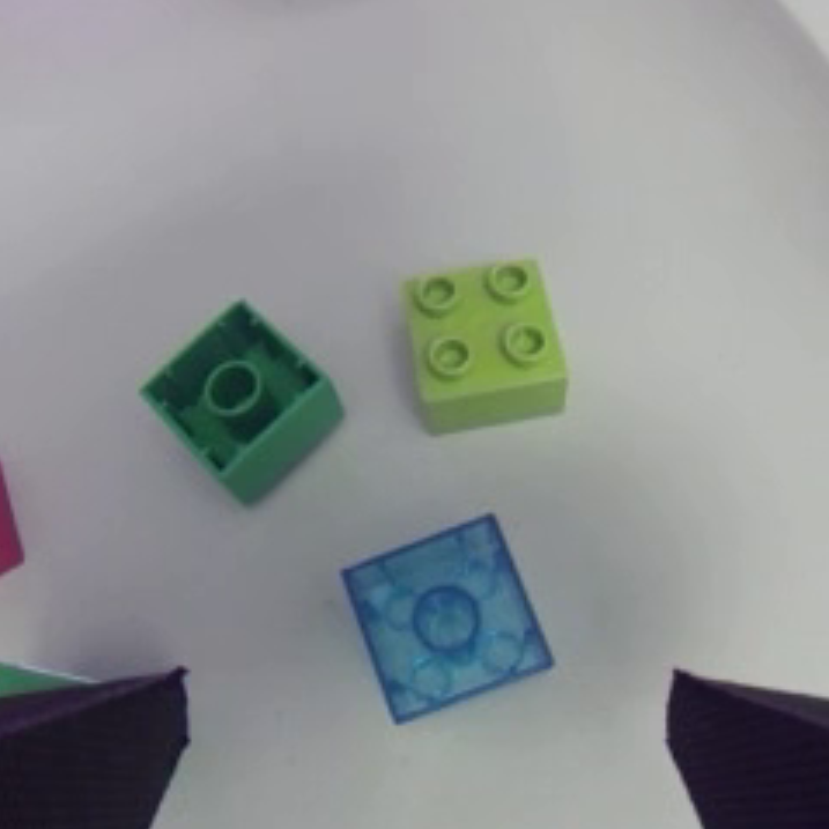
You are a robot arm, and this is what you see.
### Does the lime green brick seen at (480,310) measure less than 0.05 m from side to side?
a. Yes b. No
a. Yes

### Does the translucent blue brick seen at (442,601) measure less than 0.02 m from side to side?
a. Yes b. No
b. No

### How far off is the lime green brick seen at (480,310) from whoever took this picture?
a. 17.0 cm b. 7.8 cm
a. 17.0 cm

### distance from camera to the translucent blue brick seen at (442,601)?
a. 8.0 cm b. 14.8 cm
b. 14.8 cm

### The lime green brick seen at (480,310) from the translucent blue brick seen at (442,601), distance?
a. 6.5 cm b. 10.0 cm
a. 6.5 cm

